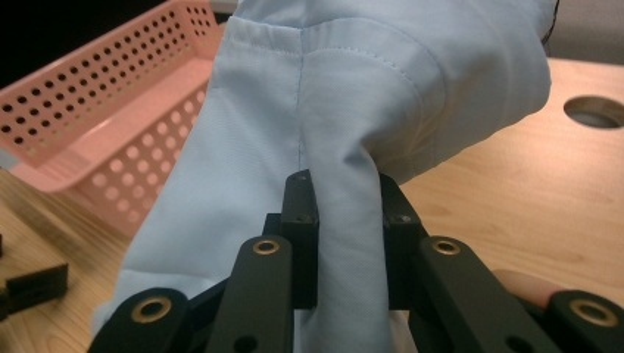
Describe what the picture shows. A black gripper holds a piece of light blue fabric above a wooden table, with a pink perforated basket on the left.
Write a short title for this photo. Gripper Holding Light Blue Fabric
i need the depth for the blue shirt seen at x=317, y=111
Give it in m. 0.091 m
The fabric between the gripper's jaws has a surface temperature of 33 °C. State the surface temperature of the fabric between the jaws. The fabric's surface temperature is 33 °C.
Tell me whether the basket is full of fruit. No, there is no fruit visible in the basket.
